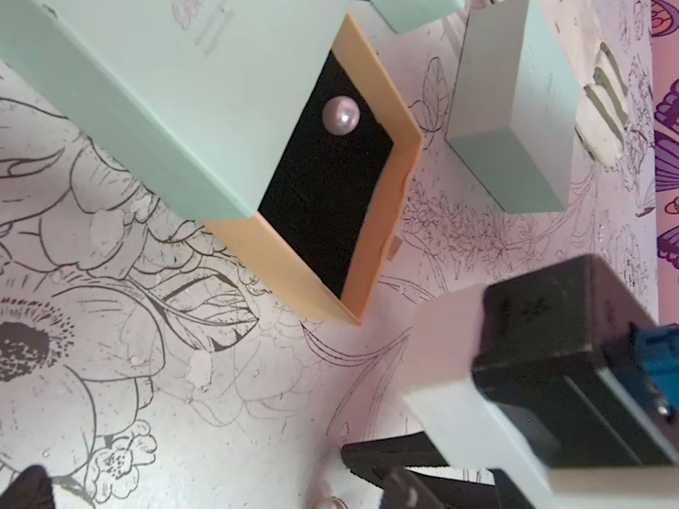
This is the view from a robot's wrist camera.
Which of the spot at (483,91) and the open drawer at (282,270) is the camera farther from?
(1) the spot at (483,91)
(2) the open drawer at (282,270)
1
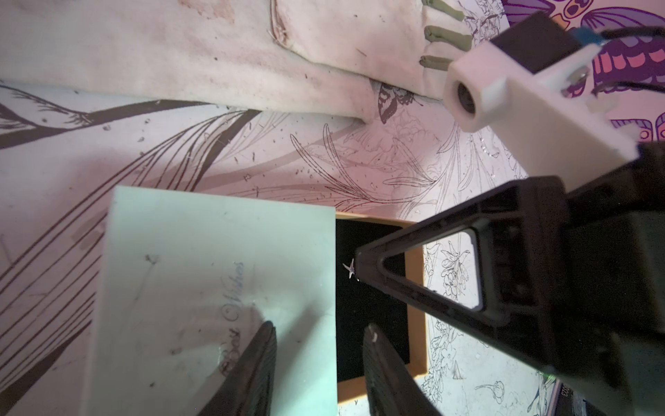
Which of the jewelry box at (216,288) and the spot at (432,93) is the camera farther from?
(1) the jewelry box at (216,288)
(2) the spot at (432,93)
2
